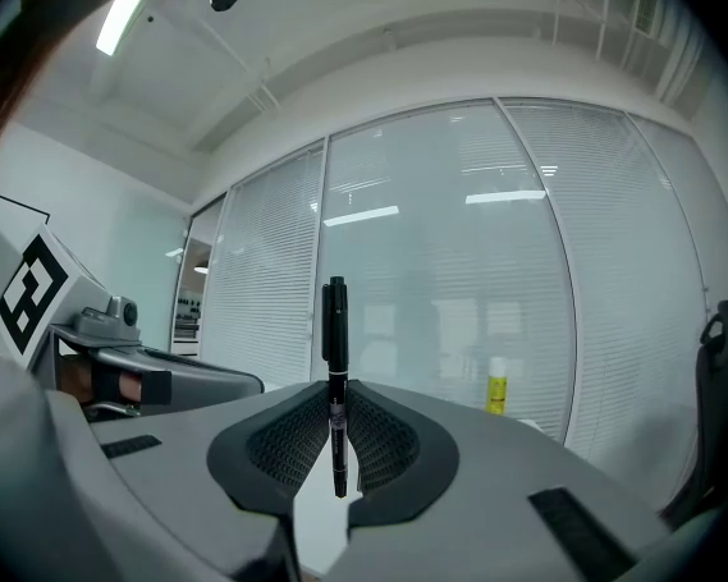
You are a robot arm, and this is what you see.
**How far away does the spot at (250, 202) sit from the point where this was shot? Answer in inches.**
roughly 50.8 in

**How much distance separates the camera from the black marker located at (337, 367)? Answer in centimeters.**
roughly 9.7 cm

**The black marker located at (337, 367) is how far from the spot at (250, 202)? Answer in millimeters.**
roughly 1656 mm

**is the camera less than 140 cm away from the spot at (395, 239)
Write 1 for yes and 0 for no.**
1

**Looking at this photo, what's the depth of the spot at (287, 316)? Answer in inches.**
roughly 37.1 in

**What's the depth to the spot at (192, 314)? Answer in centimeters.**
roughly 166.7 cm

